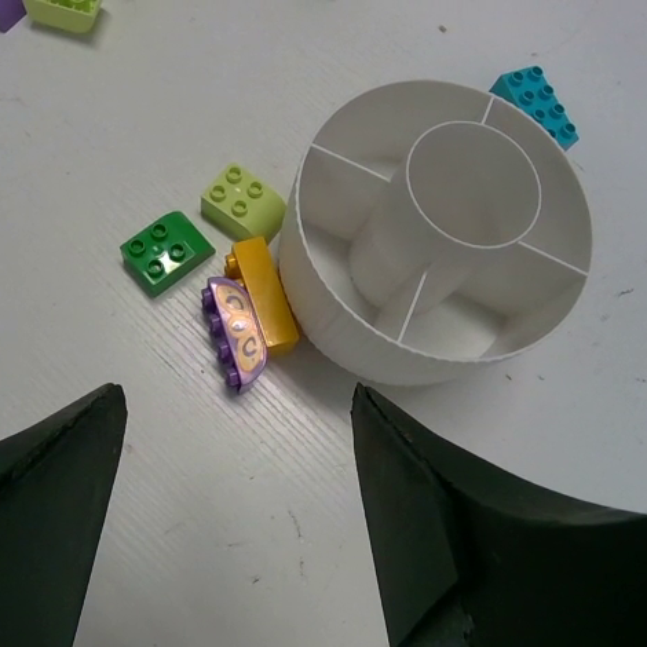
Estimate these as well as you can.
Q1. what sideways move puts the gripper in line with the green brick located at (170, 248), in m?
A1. My estimate is 0.047 m left.

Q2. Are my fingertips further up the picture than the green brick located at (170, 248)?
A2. No.

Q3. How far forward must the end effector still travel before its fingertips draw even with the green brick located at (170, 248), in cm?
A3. Roughly 15.5 cm.

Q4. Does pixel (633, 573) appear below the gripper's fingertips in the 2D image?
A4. Yes.

